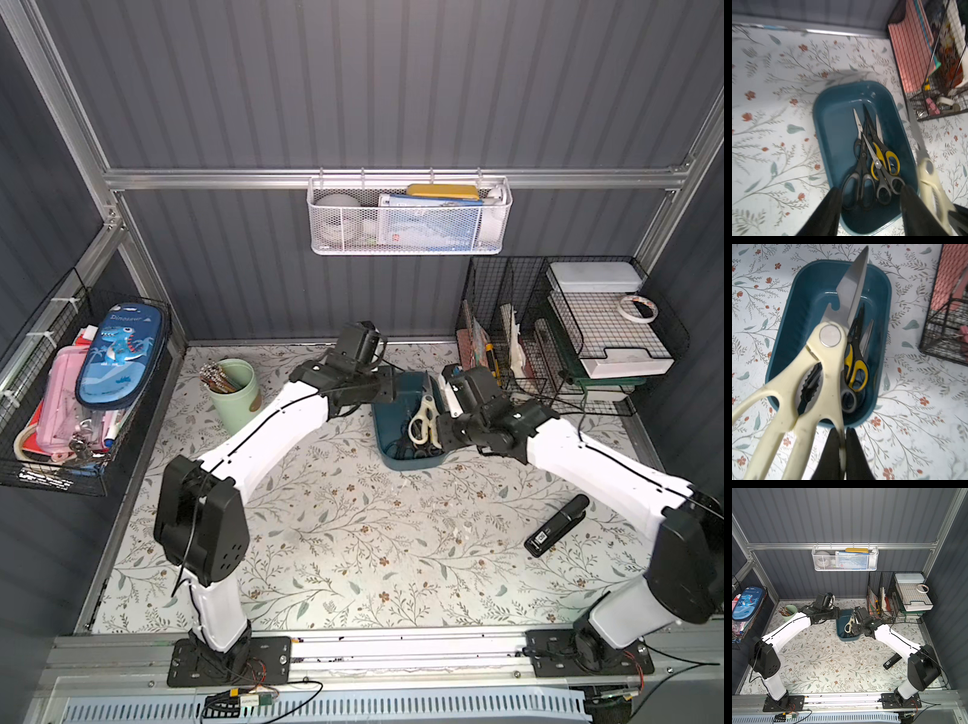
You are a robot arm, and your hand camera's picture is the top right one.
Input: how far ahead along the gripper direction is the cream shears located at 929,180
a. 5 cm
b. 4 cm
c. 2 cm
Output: b. 4 cm
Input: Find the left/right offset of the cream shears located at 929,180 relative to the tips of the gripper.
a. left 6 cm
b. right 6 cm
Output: b. right 6 cm
